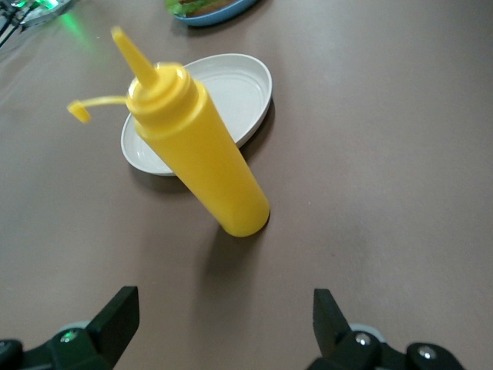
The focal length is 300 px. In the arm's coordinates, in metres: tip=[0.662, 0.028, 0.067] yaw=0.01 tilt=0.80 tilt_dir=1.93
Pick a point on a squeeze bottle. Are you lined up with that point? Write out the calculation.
Squeeze bottle: pixel (179, 121)
Spot straight below the gripper: (265, 319)
Gap right in the picture ~ -0.004 m
Gap up in the picture ~ 0.074 m
Picture right, in the arm's axes = (cos(yaw), sin(yaw)) = (cos(0.01), sin(0.01)) = (1.000, 0.010)
Picture up, in the arm's axes = (-sin(yaw), cos(yaw)) = (-0.010, 1.000)
Move = gap right * picture right + gap up * picture up = -0.004 * (1.000, 0.010) + 0.074 * (-0.010, 1.000) = (-0.005, 0.074) m
Target = tip + move = (0.662, 0.028) + (-0.005, 0.074) = (0.657, 0.102) m
Length of the move = sqrt((-0.005)**2 + 0.074**2) = 0.074 m
Lined up (within 0.02 m)? 0.074 >= 0.02, so no
